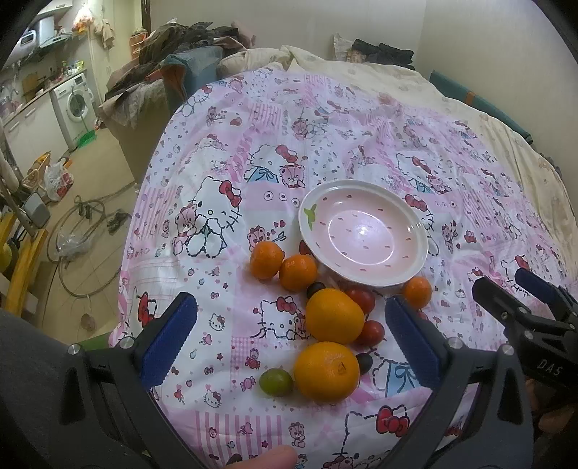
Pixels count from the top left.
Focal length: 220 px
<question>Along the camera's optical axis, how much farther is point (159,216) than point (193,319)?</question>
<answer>21.4 cm.</answer>
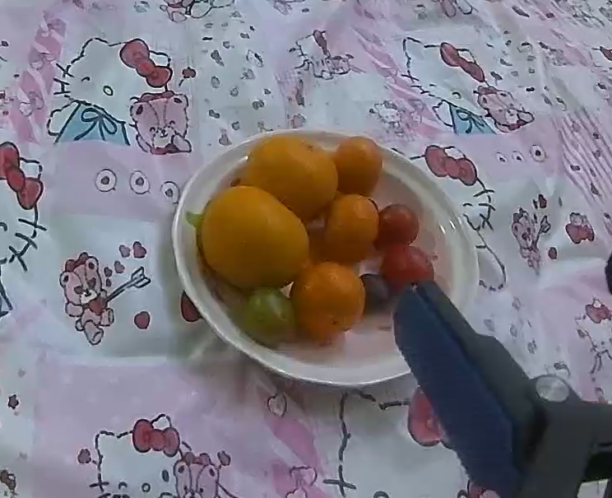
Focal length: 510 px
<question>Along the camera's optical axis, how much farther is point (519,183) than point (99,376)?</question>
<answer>15.5 cm.</answer>
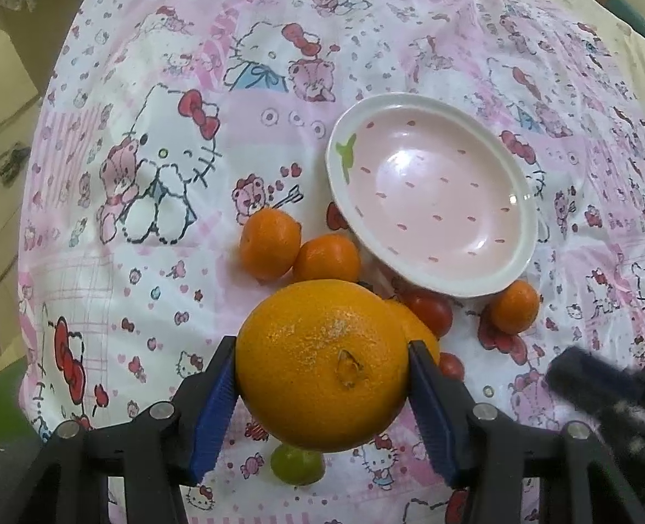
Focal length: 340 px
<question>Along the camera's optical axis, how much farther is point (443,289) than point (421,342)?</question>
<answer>10.5 cm.</answer>
